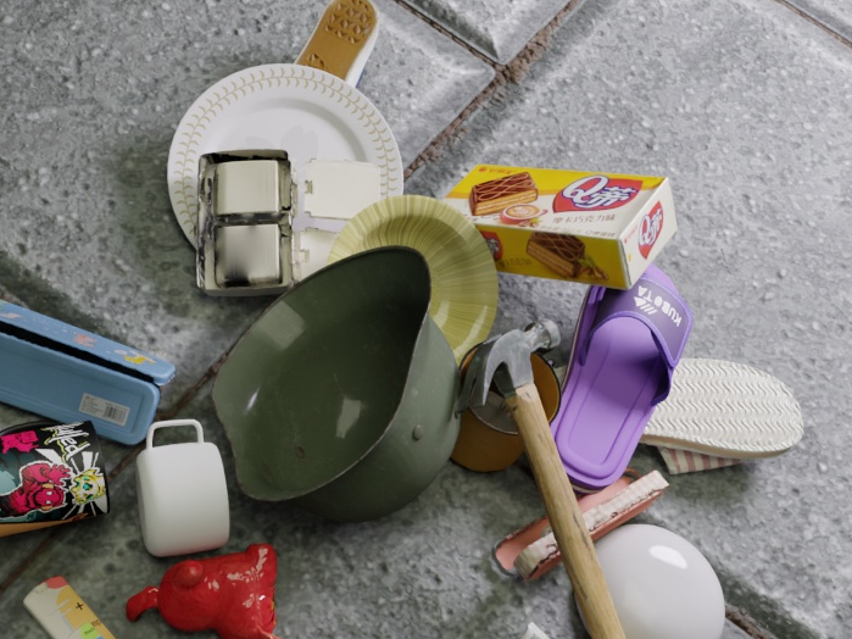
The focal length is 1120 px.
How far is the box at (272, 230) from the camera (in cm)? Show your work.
Edges: (196, 194), (384, 194)
True span across the line of sight ~ 18.7 cm
Span in pixels = 384 - 196 = 188 px
Depth = focal length * true span / span in pixels = 1120 * 18.7 / 188 = 111.4 cm
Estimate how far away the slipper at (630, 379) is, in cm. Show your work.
Edges: (656, 266), (580, 492)
True span across the line of sight ~ 22.8 cm
Span in pixels = sqrt((656 - 580)**2 + (492 - 266)**2) = 238 px
Depth = focal length * true span / span in pixels = 1120 * 22.8 / 238 = 107.3 cm
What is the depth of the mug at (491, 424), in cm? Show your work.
Edges: (480, 345), (480, 473)
True span across the line of sight ~ 12.2 cm
Span in pixels = 473 - 345 = 128 px
Depth = focal length * true span / span in pixels = 1120 * 12.2 / 128 = 106.8 cm
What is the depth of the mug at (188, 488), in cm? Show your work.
Edges: (174, 419), (189, 554)
True span across the line of sight ~ 11.6 cm
Span in pixels = sqrt((189 - 174)**2 + (554 - 419)**2) = 136 px
Depth = focal length * true span / span in pixels = 1120 * 11.6 / 136 = 95.5 cm
